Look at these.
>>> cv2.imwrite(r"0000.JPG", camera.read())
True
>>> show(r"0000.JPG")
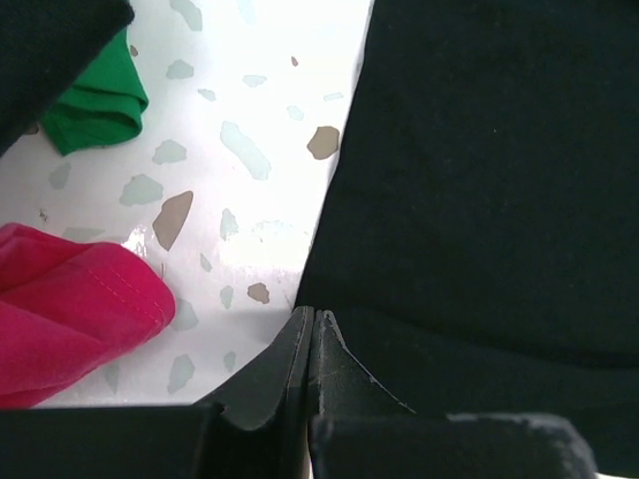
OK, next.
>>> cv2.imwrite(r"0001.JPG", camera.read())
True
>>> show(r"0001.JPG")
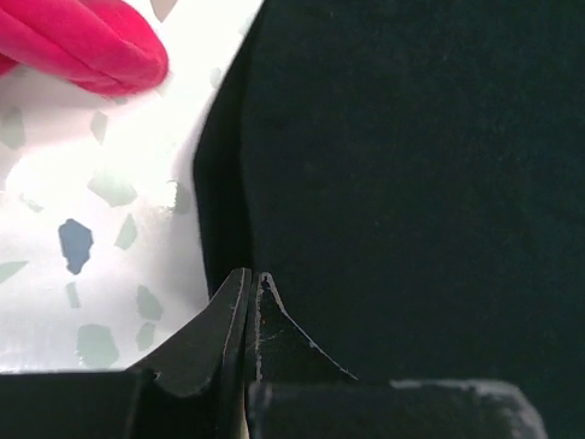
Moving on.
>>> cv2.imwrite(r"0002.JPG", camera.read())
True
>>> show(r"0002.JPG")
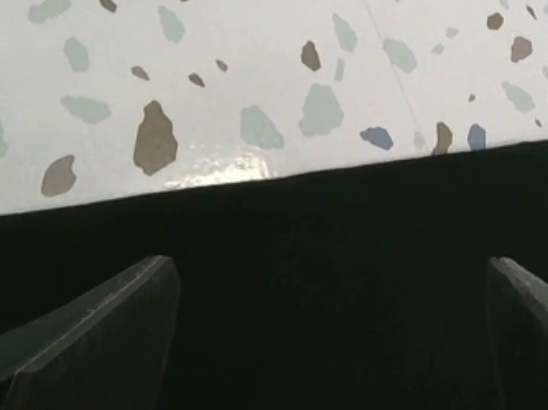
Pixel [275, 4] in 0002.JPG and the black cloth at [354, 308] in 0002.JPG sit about 12.1 centimetres from each other.
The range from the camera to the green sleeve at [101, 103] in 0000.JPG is 17.9 centimetres.
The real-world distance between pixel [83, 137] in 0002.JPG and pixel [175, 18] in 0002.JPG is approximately 5.5 centimetres.
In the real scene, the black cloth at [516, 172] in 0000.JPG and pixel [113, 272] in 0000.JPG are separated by 21.0 centimetres, point to point.
